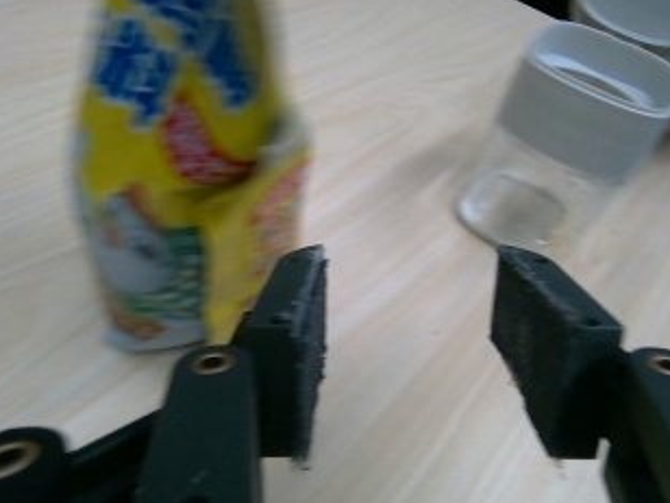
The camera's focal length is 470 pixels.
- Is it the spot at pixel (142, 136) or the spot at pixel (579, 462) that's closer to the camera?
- Pretty sure it's the spot at pixel (142, 136).
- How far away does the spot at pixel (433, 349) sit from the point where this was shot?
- The spot at pixel (433, 349) sits about 8.6 inches away.
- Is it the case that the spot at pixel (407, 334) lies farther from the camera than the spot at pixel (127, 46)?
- yes
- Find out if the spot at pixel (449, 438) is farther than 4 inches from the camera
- yes
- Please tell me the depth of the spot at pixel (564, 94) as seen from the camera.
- I'd estimate 7.8 inches.
